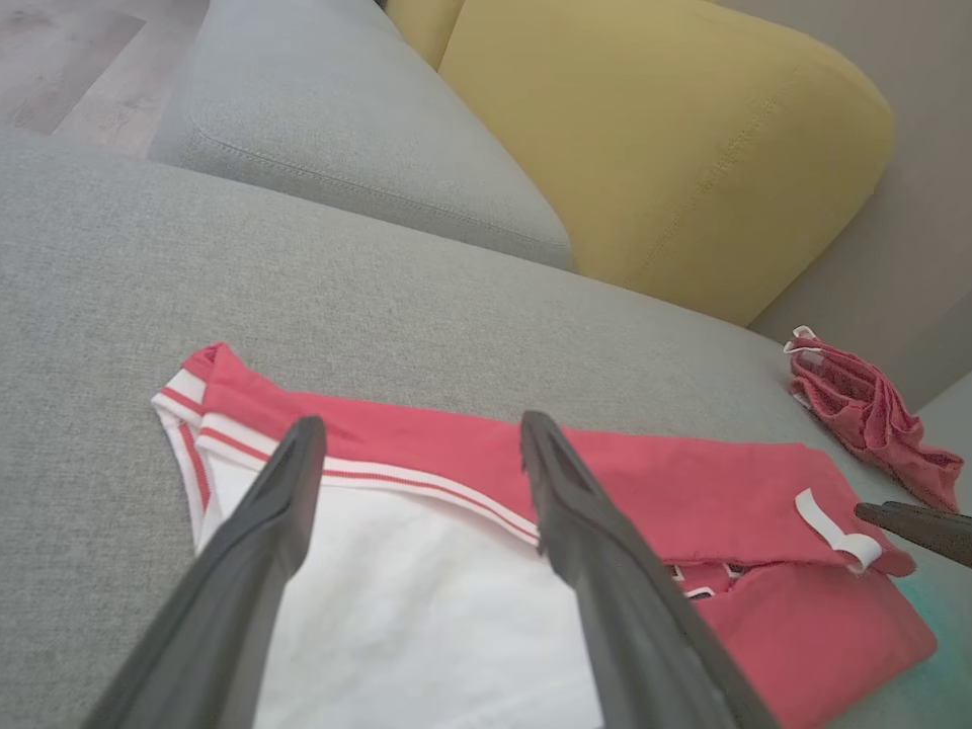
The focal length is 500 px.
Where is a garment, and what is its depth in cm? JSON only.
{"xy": [426, 639], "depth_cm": 16.2}
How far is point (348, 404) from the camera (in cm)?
22.6
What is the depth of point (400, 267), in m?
0.358
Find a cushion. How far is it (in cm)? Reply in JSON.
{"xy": [314, 114], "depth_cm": 59.7}
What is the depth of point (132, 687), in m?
0.053
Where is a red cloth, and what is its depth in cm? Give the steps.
Pixel: (840, 386)
Opposite edges: (792, 339), (956, 500)
Size in the image = √((956 - 792)² + (500 - 339)²) = 230 px
Physical size ≈ 19.8 cm
Depth = focal length · physical size / size in the image = 500 · 19.8 / 230 = 43.0 cm
